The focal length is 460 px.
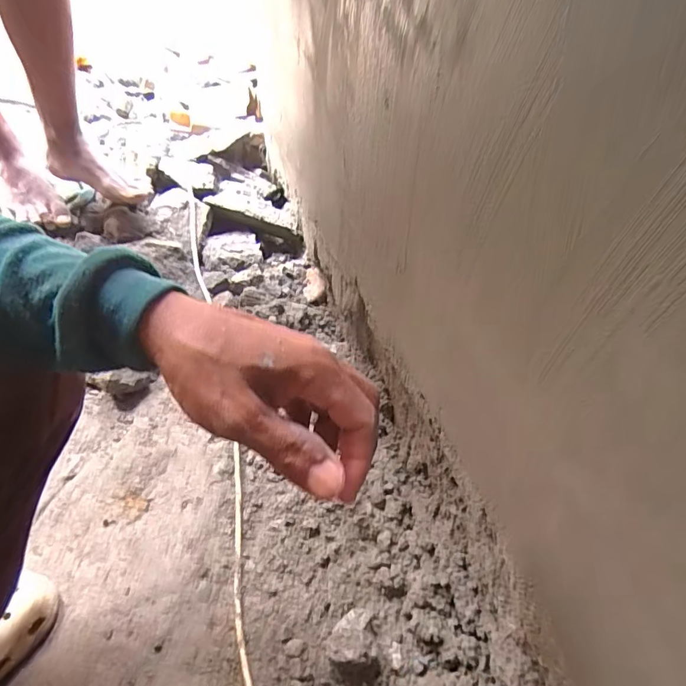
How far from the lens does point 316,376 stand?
0.799 feet

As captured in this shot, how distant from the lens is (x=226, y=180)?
40.21 inches

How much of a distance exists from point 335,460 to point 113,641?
0.387 metres

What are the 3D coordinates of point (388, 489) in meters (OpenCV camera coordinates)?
(0.056, 0.181, 0.563)

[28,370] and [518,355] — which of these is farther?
[518,355]

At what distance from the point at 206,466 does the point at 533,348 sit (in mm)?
629

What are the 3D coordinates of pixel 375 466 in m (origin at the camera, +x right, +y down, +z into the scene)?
(0.042, 0.158, 0.587)

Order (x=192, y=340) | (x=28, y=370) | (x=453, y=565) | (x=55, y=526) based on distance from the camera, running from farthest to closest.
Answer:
(x=55, y=526) > (x=453, y=565) > (x=28, y=370) > (x=192, y=340)

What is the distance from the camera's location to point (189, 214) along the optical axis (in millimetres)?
954

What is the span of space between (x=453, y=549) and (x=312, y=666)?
184 mm

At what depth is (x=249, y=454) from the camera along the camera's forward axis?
62.7 centimetres

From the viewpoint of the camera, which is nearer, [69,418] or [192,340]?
[192,340]

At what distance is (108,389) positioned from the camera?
707 mm

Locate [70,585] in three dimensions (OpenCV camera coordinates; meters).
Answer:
(-0.303, 0.270, 0.509)

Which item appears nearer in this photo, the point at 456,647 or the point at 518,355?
the point at 456,647

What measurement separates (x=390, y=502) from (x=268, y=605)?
17.6 centimetres

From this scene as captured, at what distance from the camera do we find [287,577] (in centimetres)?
52.2

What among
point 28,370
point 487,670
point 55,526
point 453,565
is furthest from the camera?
point 55,526

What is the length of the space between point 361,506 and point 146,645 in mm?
262

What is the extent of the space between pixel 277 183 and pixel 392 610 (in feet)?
3.049

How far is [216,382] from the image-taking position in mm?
229

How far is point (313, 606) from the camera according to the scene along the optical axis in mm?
497

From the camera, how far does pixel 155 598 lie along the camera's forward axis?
1.588 ft
